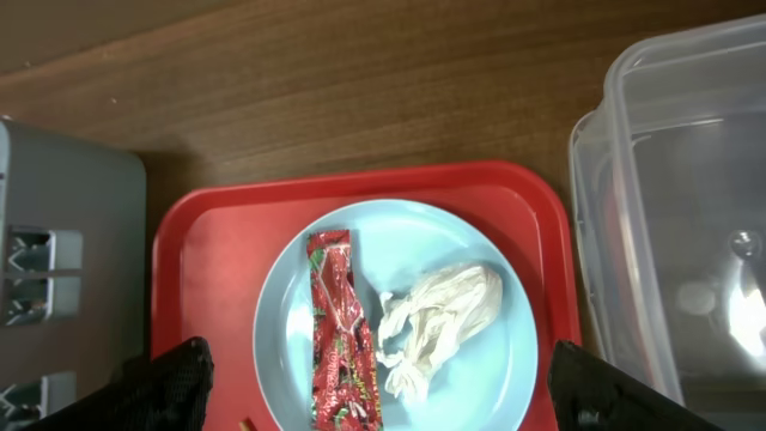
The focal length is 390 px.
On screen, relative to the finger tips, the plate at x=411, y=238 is higher.
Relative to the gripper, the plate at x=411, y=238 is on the right.
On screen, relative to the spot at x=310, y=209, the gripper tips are lower.
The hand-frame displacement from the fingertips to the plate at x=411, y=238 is 21 mm right, 54 mm down and 163 mm forward.
